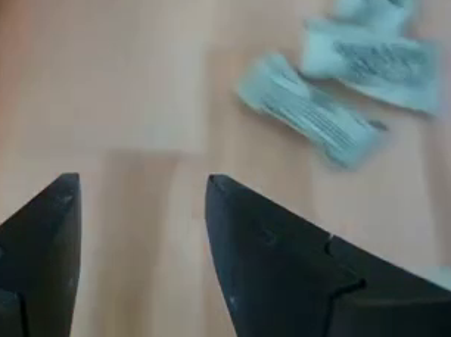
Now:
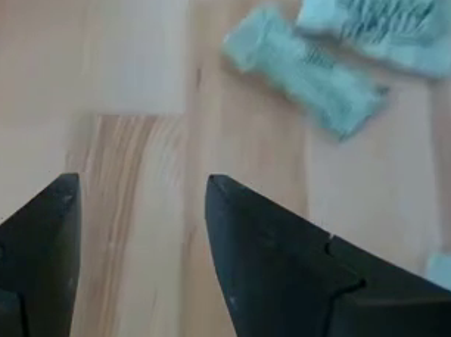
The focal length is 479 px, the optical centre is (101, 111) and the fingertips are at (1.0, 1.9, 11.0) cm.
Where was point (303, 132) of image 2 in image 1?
[310, 164]
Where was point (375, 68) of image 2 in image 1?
[371, 108]
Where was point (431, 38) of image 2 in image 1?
[419, 82]
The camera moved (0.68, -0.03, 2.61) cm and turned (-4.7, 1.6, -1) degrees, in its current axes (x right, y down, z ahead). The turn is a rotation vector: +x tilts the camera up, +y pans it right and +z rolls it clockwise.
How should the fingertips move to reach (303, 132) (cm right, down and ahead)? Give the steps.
In image 1: (310, 164)
Lens distortion: small, but the point shifts too little to triangulate reliably
Depth: about 17.1 cm
Right of the camera = (x - centre x) * depth / focal length = (303 - 101) * 17.1 / 479 = 7.2 cm
Down from the camera = (y - centre y) * depth / focal length = (132 - 111) * 17.1 / 479 = 0.7 cm
Offset = (right, down, depth) - fingertips = (7.2, 0.7, 17.1) - (1.0, 1.9, 11.0) = (6.2, -1.2, 6.1) cm
Would the fingertips close on that exact spot? no
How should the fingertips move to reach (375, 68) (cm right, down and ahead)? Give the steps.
In image 1: (371, 108)
Lens distortion: small
With the camera's turn undone = (371, 108) rotated by (4.7, -1.6, 1) degrees = (355, 73)
Parallax in x = 355 - 375 = -20 px
Pixels from centre = 355 - 101 = 254 px
Depth = (focal length * move right - pixels from centre * move ahead) / parallax = (479 * 0.68 - 254 * 2.61) / (-20) = (325.72 - 662.94) / (-20) = -337.22 / (-20) = 16.9 cm
Right of the camera = (x - centre x) * depth / focal length = (375 - 101) * 16.9 / 479 = 9.7 cm
Down from the camera = (y - centre y) * depth / focal length = (68 - 111) * 16.9 / 479 = -1.5 cm
Offset = (right, down, depth) - fingertips = (9.7, -1.5, 16.9) - (1.0, 1.9, 11.0) = (8.7, -3.4, 5.9) cm
Would the fingertips close on that exact spot? no
